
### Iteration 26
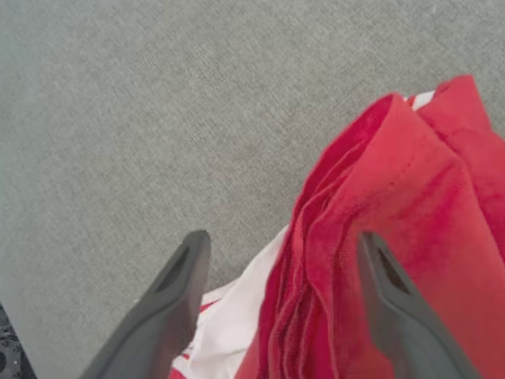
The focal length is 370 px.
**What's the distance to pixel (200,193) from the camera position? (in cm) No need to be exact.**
About 19cm.


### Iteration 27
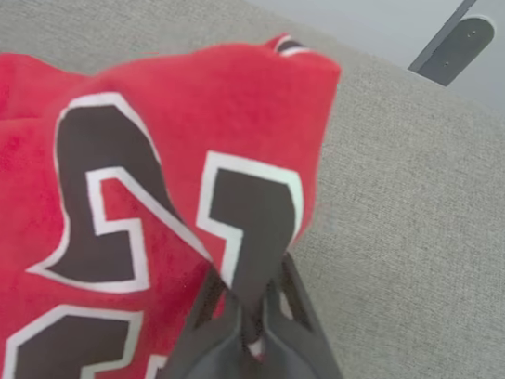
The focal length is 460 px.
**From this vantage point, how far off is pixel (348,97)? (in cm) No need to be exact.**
About 28cm.

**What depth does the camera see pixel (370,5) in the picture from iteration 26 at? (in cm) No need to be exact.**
About 19cm.

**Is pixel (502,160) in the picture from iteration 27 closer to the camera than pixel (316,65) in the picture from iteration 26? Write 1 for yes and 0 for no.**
0

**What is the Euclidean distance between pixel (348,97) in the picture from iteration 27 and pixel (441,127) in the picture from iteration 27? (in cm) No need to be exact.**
About 6cm.

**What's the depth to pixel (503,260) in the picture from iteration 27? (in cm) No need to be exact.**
About 26cm.

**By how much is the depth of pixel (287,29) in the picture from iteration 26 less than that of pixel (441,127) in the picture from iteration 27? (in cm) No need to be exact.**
10cm.

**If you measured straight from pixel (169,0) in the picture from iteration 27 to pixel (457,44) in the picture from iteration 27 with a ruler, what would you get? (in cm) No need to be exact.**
About 44cm.

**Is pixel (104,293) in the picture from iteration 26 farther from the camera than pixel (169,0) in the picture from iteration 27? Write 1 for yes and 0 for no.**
0

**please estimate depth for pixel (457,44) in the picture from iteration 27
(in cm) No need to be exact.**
About 59cm.

